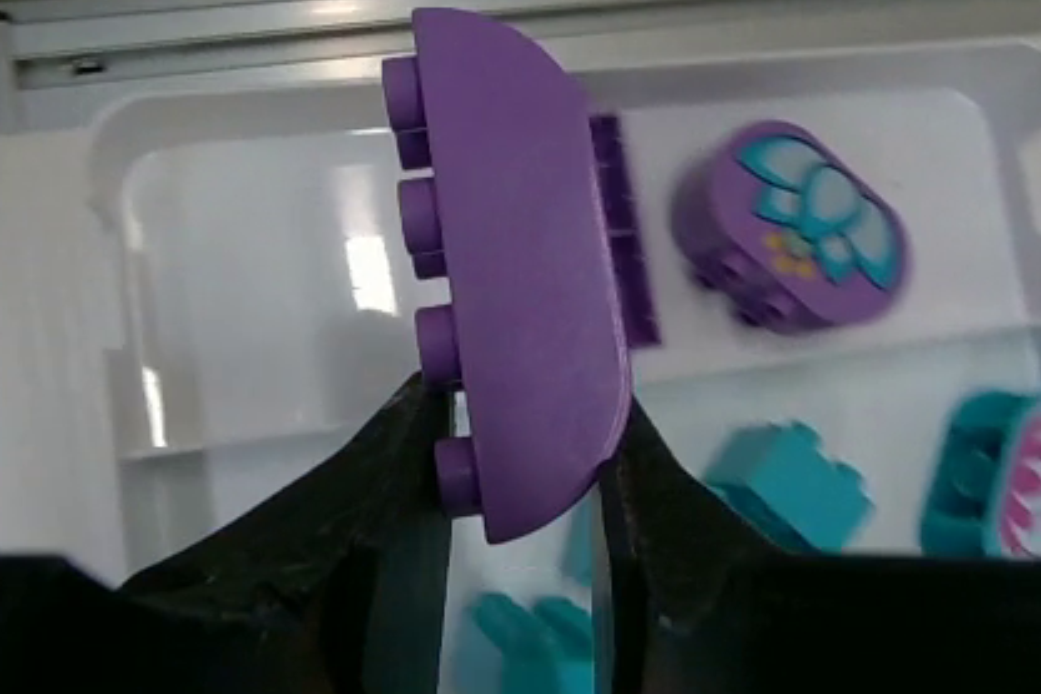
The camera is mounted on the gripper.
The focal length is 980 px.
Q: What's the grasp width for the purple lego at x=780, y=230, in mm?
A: 60 millimeters
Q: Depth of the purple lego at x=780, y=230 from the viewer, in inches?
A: 10.0 inches
